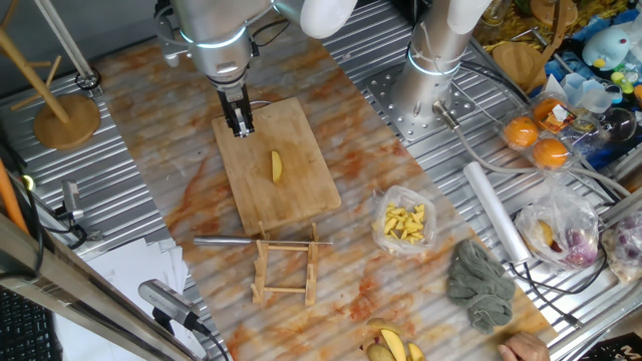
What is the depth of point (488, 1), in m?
0.922
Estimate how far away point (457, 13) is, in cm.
90.8
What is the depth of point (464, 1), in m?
0.879
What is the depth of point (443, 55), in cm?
102.9
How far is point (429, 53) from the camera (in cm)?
103.6
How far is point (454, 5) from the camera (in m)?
0.891
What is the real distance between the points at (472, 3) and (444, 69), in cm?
19.8
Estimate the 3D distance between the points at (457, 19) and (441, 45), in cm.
8.4
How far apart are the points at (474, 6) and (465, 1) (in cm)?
3.7
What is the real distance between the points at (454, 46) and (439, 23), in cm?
7.2
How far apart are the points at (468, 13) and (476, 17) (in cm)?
4.5
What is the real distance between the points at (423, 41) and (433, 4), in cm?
9.3
